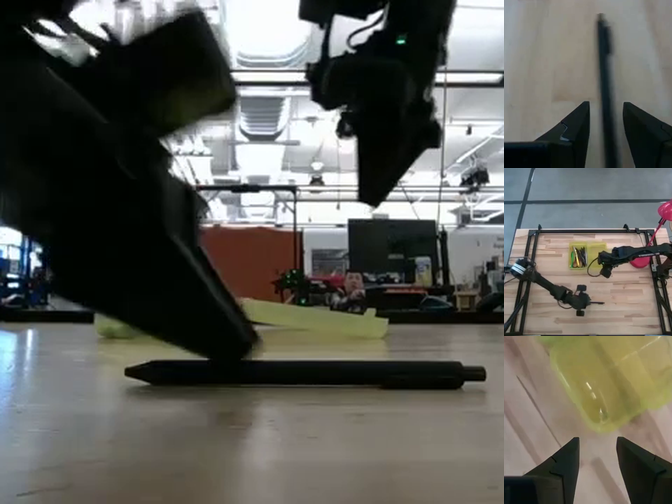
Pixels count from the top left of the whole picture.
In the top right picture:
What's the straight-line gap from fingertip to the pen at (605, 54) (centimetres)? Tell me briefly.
About 6.4 centimetres straight-line.

